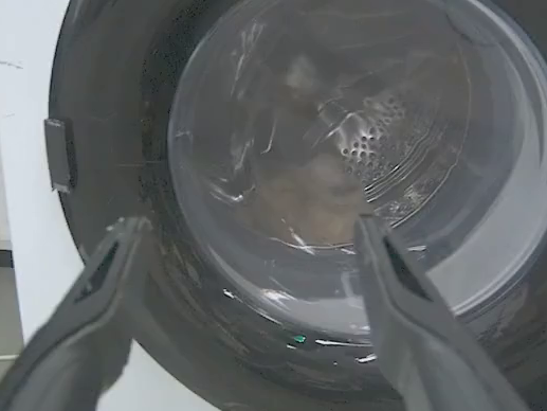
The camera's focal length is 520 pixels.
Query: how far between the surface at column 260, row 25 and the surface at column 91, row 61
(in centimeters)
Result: 14.4
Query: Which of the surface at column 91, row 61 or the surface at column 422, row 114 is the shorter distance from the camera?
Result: surface at column 91, row 61
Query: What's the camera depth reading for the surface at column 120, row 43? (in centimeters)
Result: 40.6
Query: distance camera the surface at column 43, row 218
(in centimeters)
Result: 48.3
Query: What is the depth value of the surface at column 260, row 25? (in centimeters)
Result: 44.0
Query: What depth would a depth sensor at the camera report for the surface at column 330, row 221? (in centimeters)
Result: 53.4
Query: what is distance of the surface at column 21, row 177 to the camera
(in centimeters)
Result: 46.7
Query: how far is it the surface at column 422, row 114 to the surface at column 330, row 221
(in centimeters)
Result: 13.8
